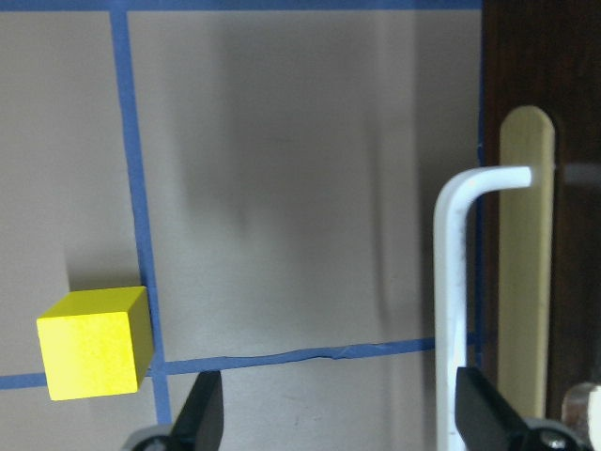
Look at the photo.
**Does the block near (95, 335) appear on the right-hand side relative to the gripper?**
Nope.

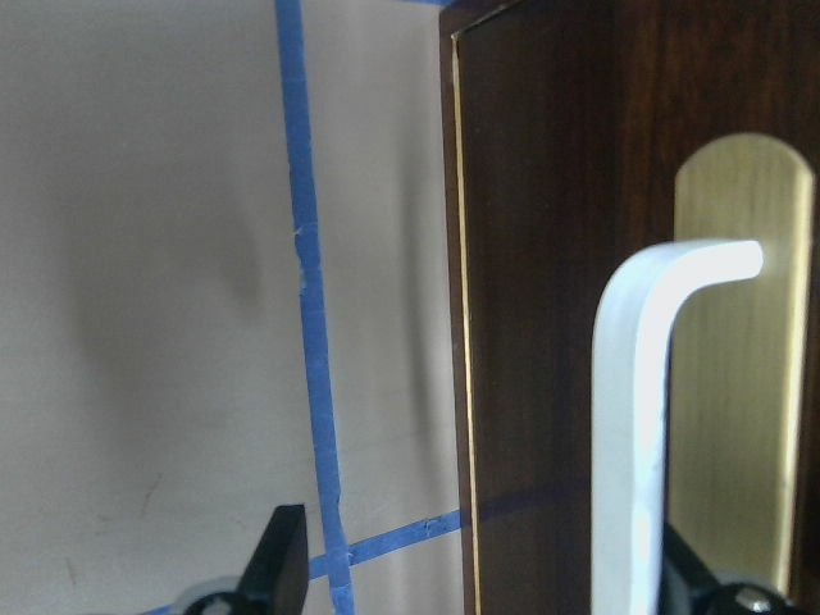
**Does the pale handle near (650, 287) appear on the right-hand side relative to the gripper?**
Yep.

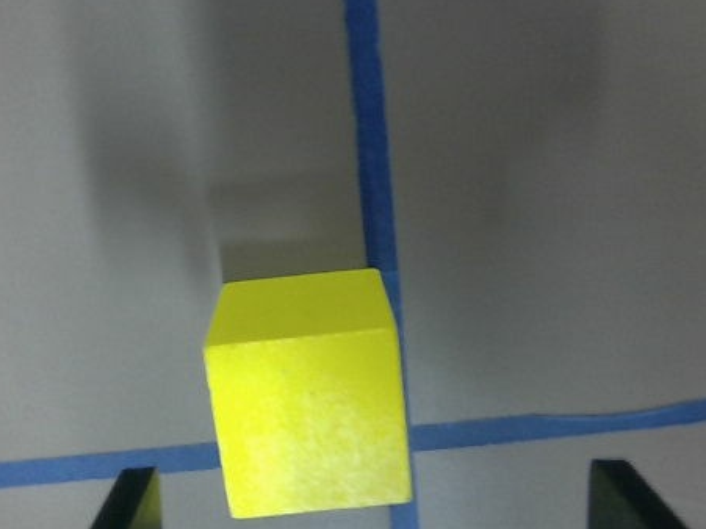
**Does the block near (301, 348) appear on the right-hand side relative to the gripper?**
Nope.

